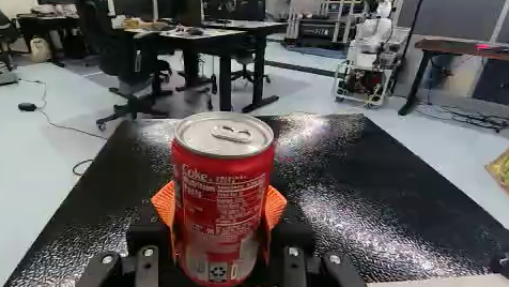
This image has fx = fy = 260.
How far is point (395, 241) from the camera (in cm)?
24.0
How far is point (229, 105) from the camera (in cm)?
223.1
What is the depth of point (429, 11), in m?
2.465
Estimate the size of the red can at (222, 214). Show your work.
True size ≈ 11.2 cm
Opposite edges: (222, 112), (222, 286)
Size in pixels = 286 - 112 = 174 px
